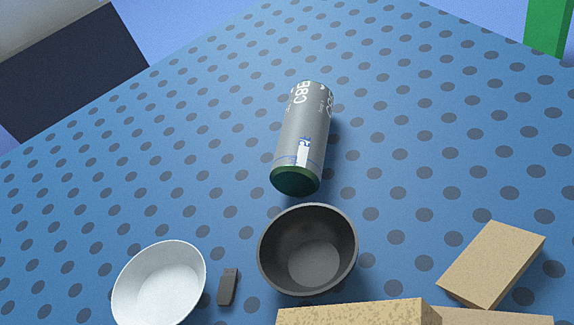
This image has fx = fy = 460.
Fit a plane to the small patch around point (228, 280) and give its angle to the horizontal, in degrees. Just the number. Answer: 0
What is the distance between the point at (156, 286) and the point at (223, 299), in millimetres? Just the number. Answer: 78
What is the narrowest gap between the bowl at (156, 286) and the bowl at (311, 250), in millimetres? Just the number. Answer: 54
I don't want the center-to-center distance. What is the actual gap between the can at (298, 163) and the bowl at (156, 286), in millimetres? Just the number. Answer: 100
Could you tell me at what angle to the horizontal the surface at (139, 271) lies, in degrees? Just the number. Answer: 51
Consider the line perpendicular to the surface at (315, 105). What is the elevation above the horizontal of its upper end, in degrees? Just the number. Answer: 55
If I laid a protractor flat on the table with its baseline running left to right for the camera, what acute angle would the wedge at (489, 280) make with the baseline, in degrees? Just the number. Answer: 42
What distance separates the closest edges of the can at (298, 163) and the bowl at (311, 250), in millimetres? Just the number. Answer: 28
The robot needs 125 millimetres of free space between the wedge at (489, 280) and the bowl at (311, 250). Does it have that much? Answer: nope
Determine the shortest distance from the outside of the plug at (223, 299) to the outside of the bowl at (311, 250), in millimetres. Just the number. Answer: 35
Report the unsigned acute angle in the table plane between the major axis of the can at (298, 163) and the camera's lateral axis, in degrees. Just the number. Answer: 80
